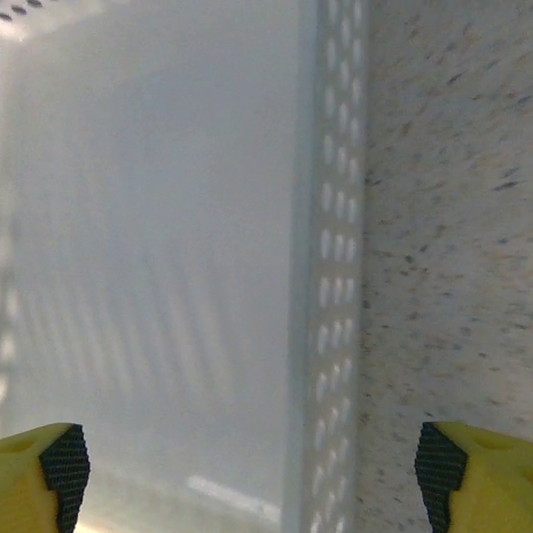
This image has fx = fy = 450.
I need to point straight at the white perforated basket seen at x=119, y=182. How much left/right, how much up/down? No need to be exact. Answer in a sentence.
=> To aim the arm at the white perforated basket, jog it 7 cm left and 1 cm up.
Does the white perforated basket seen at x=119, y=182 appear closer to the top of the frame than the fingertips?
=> Yes.
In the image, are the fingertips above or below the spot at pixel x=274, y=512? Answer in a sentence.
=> In the image, the fingertips are above the spot at pixel x=274, y=512.
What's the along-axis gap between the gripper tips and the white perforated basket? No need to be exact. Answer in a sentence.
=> The fingertips would draw even with the white perforated basket after a forward move of 18 cm.
